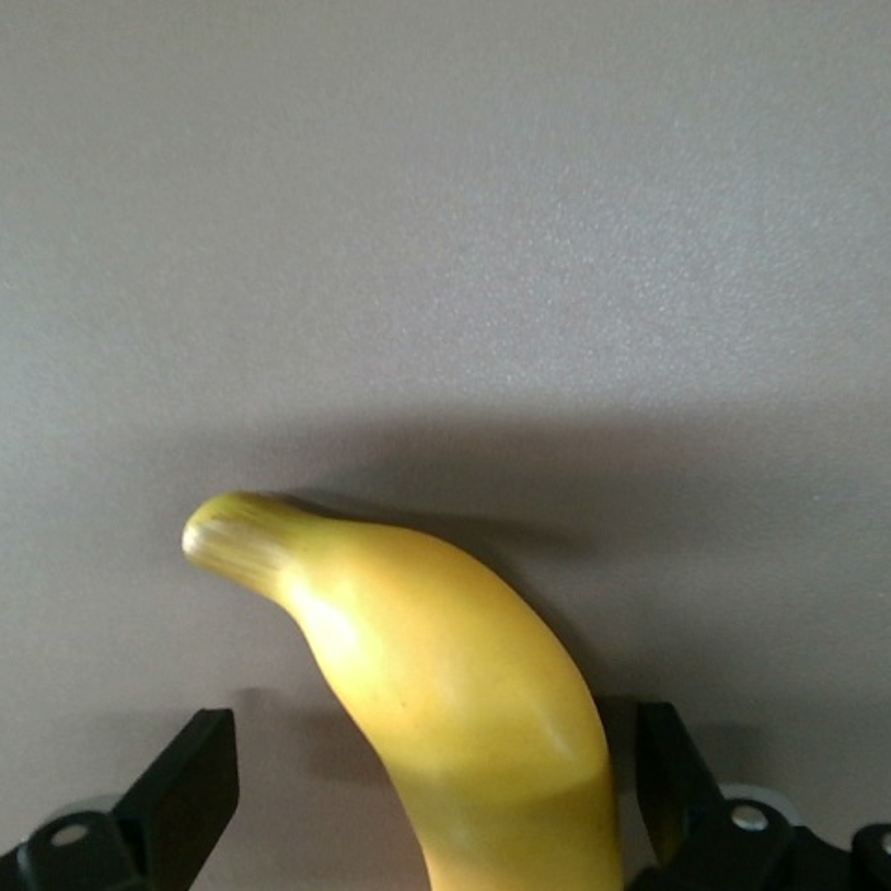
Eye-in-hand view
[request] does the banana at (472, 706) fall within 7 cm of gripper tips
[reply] yes
